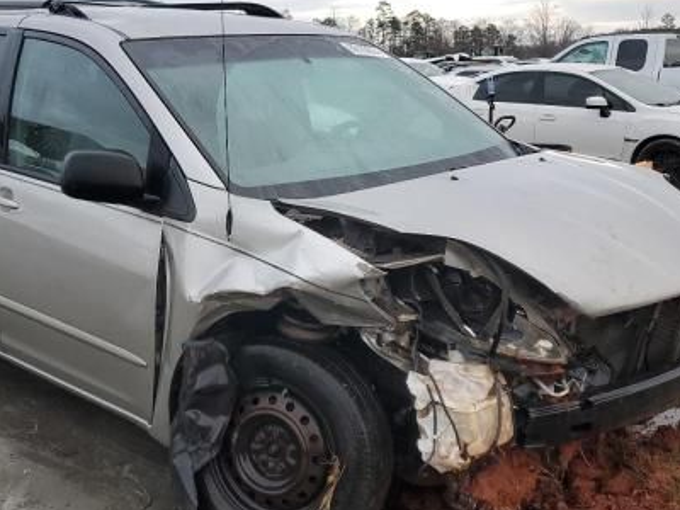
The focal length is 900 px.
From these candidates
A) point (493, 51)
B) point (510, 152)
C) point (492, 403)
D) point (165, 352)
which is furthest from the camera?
point (493, 51)

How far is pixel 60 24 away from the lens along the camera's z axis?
382 centimetres

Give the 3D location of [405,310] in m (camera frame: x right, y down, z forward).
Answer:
(0.20, 0.17, 2.84)

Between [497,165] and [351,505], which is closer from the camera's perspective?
[351,505]

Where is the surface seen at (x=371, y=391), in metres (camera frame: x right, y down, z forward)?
(0.10, 0.44, 2.91)

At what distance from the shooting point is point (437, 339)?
9.40ft

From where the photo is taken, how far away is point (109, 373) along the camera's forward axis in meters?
3.51

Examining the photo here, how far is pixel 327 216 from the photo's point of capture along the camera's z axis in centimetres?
309

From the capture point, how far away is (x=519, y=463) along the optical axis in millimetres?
3120

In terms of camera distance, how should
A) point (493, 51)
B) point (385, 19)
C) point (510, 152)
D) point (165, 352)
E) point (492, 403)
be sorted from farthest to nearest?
1. point (385, 19)
2. point (493, 51)
3. point (510, 152)
4. point (165, 352)
5. point (492, 403)

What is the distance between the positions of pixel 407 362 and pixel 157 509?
4.33 ft

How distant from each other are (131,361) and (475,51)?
4551 centimetres

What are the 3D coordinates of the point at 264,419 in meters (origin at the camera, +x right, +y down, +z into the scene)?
(-0.26, 0.56, 3.07)

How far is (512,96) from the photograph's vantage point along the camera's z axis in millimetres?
11501

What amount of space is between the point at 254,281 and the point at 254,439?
1.91ft

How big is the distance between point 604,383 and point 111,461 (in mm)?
2096

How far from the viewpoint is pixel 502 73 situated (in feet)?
38.7

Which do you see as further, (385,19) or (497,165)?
(385,19)

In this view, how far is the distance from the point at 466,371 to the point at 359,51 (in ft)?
7.05

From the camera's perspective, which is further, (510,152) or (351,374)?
(510,152)

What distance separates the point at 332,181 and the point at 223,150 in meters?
0.42

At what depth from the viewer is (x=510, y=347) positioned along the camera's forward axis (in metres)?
2.83

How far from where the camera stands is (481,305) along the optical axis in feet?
9.88
